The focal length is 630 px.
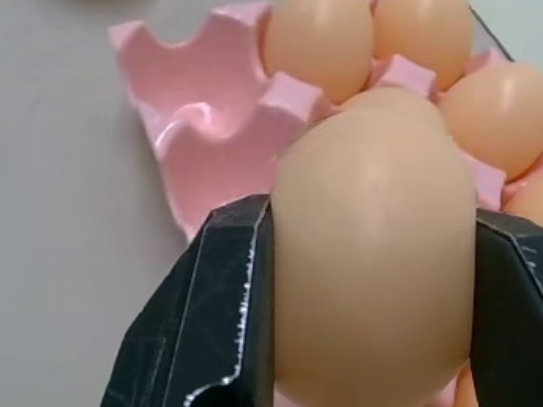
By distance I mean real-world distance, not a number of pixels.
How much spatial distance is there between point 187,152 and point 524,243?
0.123 meters

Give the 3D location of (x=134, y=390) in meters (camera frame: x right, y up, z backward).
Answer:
(-0.013, -0.018, -0.062)

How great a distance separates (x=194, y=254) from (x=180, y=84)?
14.9 cm

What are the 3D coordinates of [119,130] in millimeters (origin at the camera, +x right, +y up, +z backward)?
(-51, 25, -216)

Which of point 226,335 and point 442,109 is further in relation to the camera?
point 442,109

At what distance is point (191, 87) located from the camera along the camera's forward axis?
0.718ft

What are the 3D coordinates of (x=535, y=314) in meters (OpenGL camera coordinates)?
(0.029, -0.012, -0.067)

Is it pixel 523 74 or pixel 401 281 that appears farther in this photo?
pixel 523 74

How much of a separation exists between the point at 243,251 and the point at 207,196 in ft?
0.369

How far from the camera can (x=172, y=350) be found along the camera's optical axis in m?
0.065

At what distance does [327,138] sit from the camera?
94 mm

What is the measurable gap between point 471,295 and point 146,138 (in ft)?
0.500

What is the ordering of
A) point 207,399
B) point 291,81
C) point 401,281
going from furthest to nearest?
point 291,81 > point 401,281 > point 207,399

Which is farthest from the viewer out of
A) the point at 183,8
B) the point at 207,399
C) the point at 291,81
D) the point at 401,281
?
the point at 183,8

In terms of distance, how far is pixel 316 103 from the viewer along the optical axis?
199mm

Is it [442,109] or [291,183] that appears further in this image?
[442,109]

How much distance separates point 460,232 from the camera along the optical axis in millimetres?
85

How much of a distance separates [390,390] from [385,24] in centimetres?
16.8

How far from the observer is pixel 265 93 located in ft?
0.646

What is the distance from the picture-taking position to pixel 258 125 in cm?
19.4

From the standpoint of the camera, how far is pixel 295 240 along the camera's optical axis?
87mm

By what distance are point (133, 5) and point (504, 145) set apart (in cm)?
15.1

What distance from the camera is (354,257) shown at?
0.082 meters
